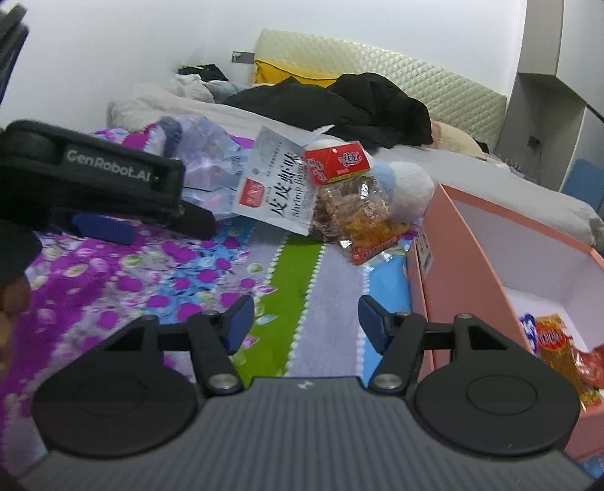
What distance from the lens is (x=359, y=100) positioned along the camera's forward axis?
79.8cm

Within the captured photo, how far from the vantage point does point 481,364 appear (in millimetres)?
55

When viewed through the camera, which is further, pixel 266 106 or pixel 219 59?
pixel 219 59

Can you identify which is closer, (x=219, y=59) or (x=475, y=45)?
(x=475, y=45)

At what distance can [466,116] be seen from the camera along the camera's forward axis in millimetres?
1578

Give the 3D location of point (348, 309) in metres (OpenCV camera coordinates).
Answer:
(0.041, 0.073, 0.273)

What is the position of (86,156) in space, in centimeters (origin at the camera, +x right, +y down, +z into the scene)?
(-8.8, -3.1, 8.3)

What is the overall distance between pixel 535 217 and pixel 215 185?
0.748 metres

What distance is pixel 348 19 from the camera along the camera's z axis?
1.481 m

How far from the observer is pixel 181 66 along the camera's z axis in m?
1.520

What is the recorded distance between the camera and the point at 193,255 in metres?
0.297

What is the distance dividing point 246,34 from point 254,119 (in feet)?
5.026

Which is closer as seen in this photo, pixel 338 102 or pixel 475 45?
pixel 338 102

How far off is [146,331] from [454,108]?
2.031 m

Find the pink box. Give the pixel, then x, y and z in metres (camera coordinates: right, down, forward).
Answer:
[464,257], at (0.122, 0.017, 0.193)

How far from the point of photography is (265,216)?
329mm

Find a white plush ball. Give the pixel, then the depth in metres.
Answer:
[410,189], 0.389 metres

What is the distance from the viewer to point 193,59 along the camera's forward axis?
161.9 cm

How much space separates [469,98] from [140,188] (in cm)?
205.6

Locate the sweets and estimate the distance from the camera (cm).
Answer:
[355, 212], 36.3 cm
